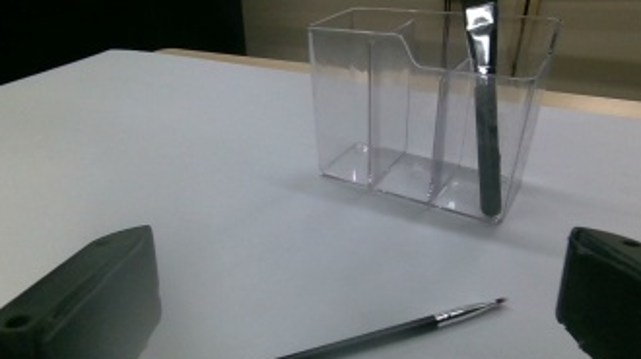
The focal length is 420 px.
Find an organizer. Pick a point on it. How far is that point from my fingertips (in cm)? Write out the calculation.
Where the fingertips would meet: at (353, 237), depth ≈ 11.2 cm
Organizer: at (397, 82), depth ≈ 22.7 cm
Forward = object depth - fingertip depth = 22.7 - 11.2 = 11.5 cm
Right of the fingertips ≈ 3.3 cm
Down from the fingertips ≈ -7.7 cm
Distance = sqrt(forward^2 + right^2 + down^2) = sqrt(11.5^2 + 3.3^2 + (-7.7)^2) = 14.2 cm
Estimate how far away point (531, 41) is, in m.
0.23
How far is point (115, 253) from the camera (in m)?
0.08
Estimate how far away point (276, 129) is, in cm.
36.8
